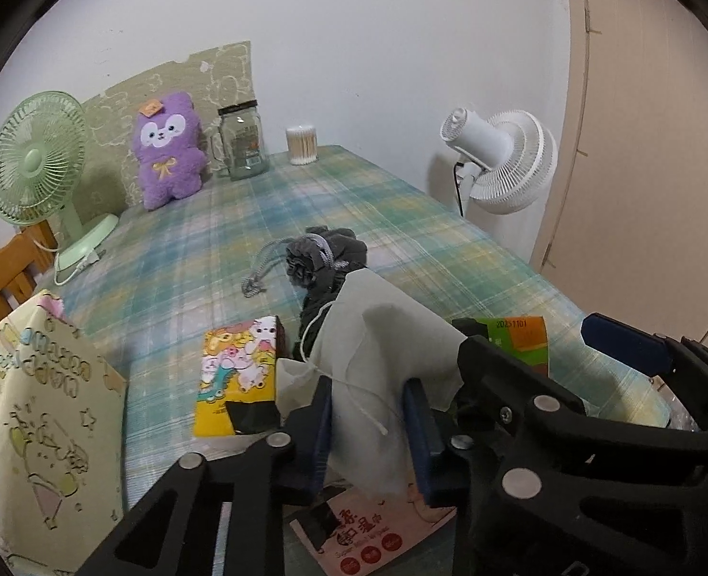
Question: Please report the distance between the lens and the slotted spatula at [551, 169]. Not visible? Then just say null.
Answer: null

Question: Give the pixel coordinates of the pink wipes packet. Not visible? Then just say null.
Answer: [374, 540]

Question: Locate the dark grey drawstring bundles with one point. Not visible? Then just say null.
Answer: [325, 263]

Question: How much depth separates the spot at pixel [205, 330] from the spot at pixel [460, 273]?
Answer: approximately 1.3 inches

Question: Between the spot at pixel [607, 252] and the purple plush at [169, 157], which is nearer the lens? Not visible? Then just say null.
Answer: the purple plush at [169, 157]

